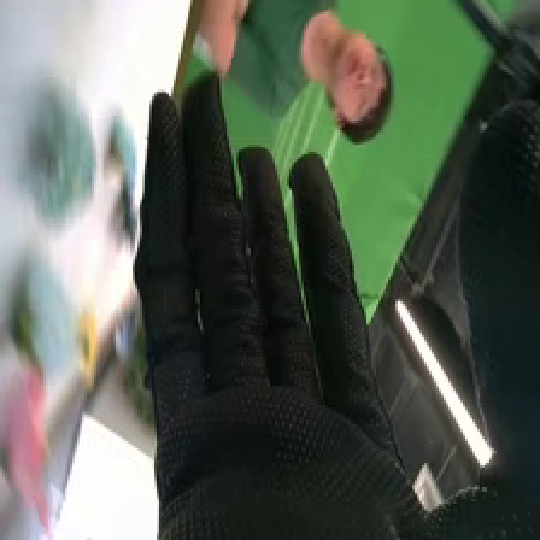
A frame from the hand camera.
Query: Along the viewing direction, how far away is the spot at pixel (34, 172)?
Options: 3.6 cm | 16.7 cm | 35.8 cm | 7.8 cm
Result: 16.7 cm
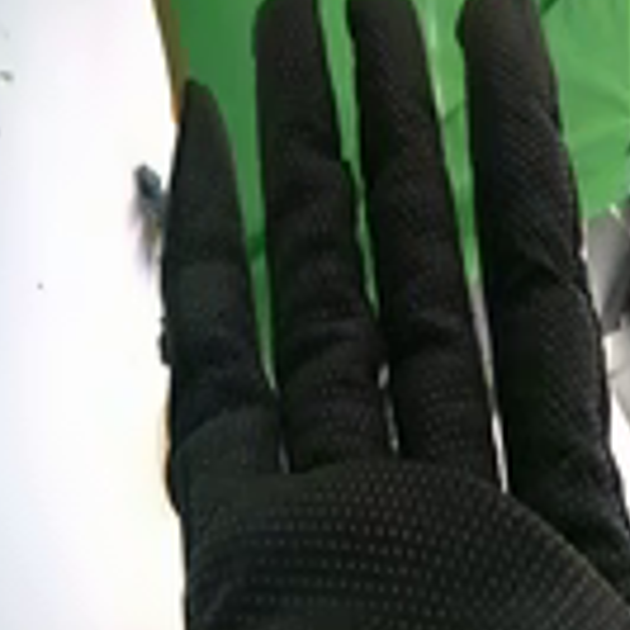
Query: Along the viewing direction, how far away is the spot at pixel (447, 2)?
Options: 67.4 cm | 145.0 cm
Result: 145.0 cm
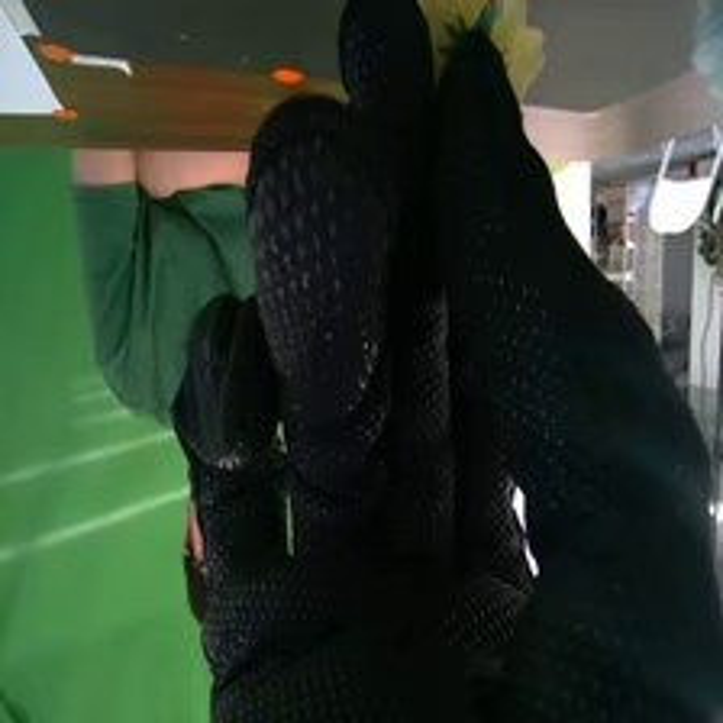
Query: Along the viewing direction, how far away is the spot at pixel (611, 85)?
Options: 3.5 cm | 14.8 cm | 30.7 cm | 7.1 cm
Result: 30.7 cm
